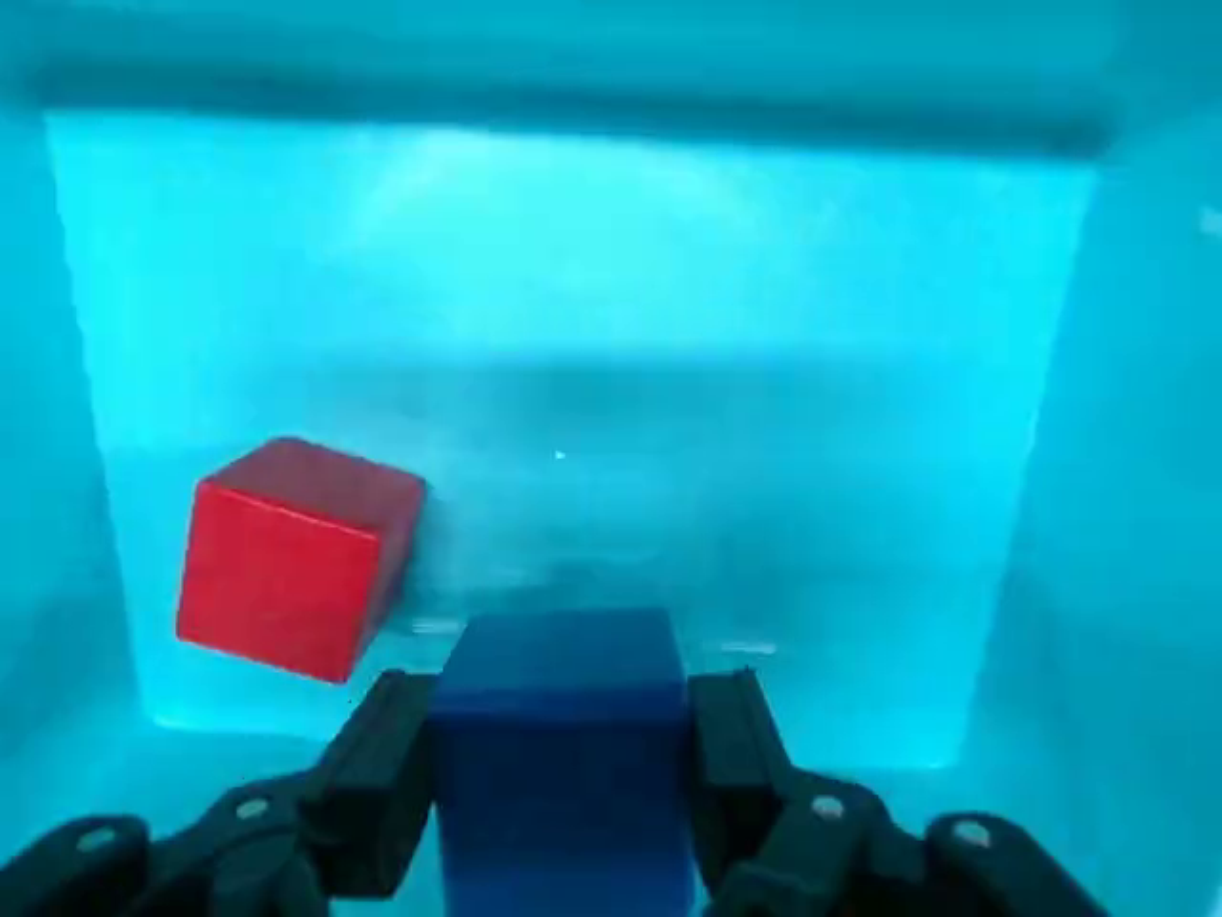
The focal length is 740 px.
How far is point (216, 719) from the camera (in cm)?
26.5
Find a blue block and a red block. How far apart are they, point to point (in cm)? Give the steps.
Blue block: pixel (562, 717), depth ≈ 12.1 cm
Red block: pixel (302, 526), depth ≈ 19.1 cm
Offset in the image plane ≈ 7.7 cm
Depth offset = 19.1 − 12.1 = 7.0 cm
Total distance = √(offset in the image plane² + depth offset²) = √(7.7² + 7.0²) = 10.4 cm
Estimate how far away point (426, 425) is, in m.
0.232
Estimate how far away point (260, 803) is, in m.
0.099
